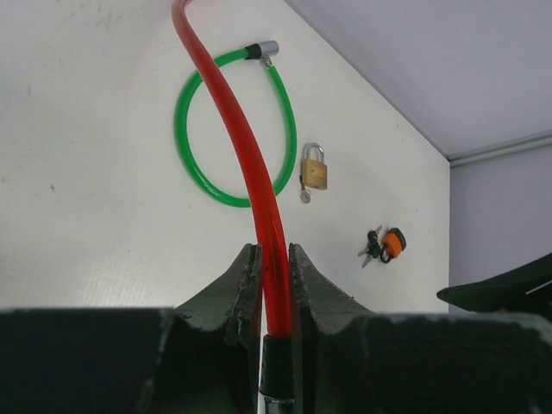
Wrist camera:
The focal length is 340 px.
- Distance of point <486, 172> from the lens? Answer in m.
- About 0.873 metres.
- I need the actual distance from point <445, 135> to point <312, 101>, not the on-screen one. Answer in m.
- About 0.469 metres.
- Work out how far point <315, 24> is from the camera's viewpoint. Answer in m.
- About 0.615 metres.
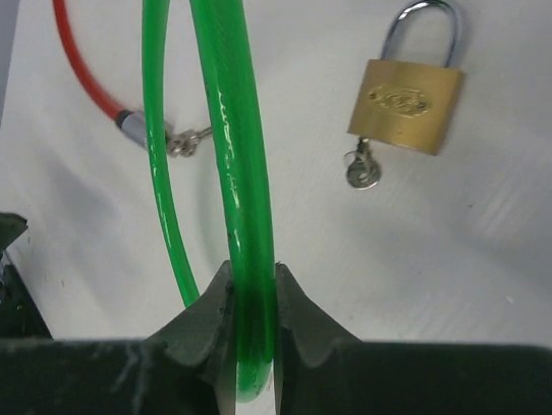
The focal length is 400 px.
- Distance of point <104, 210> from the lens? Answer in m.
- About 0.413 metres.
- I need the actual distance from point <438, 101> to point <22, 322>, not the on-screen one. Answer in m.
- About 0.592 metres.
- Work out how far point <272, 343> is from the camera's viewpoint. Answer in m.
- About 0.114 metres.
